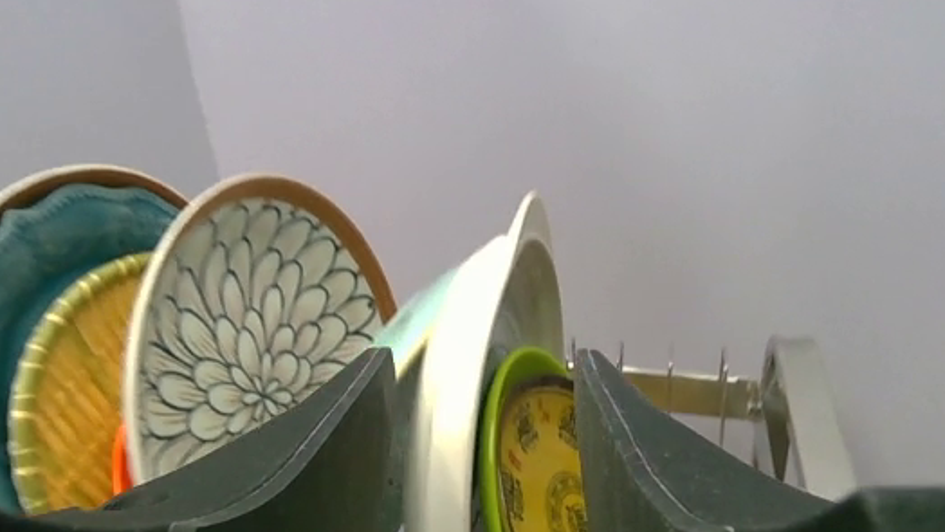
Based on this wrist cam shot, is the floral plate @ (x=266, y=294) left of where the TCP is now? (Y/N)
Y
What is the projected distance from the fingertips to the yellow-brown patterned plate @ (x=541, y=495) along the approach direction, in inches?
around 1.8 inches
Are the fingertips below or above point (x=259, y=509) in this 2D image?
above
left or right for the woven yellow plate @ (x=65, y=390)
left
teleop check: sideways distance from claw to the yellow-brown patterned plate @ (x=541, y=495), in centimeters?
1.9 centimeters to the right
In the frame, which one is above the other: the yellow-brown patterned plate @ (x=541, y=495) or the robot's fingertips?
the robot's fingertips
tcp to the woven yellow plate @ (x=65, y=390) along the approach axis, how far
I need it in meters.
around 0.077 meters
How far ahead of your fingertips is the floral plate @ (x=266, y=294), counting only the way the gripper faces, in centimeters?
around 14.0 centimeters
